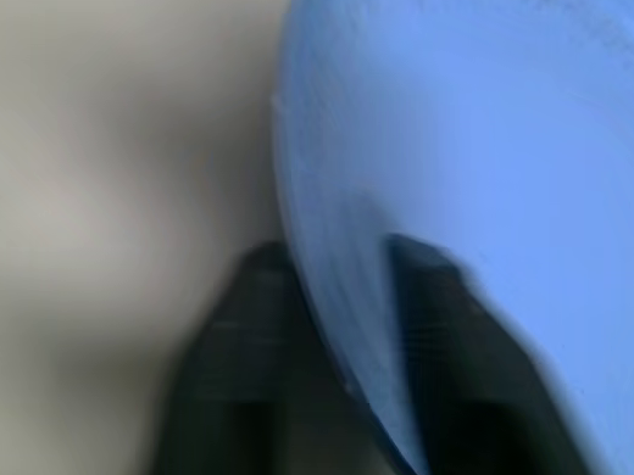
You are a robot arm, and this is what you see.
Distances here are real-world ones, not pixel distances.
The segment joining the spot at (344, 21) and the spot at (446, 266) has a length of 7.3 centimeters.
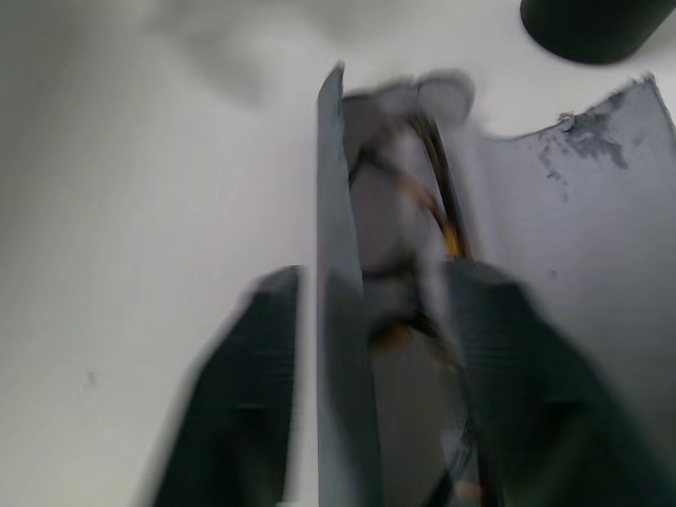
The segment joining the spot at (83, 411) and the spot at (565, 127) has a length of 20.2 centimeters.
